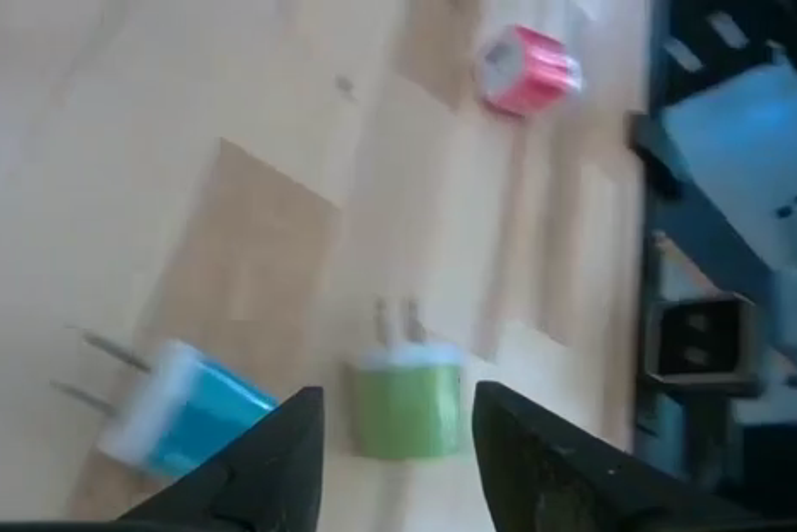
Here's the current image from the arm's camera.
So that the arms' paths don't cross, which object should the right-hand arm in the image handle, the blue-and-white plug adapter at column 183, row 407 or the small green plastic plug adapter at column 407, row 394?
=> the small green plastic plug adapter
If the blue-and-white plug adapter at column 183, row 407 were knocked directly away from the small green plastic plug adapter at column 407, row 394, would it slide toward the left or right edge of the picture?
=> left
